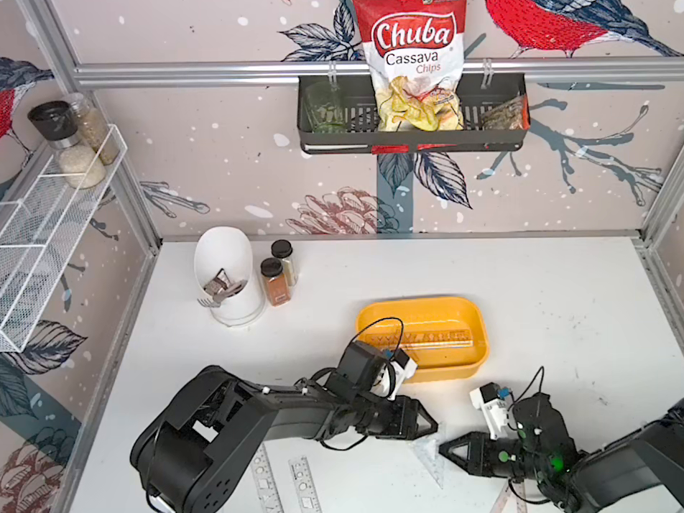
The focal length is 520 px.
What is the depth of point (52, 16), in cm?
86.4
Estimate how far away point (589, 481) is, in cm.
65.7
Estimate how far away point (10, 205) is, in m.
0.779
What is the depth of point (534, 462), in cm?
75.0
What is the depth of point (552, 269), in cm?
118.2
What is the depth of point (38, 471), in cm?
86.9
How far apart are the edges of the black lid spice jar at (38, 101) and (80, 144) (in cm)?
9.0
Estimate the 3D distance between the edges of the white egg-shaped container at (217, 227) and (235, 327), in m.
0.208
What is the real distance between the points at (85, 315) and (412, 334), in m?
0.640
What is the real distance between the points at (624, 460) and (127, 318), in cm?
101.1
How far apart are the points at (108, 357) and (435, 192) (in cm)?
79.3
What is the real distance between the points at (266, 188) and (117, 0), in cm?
45.1
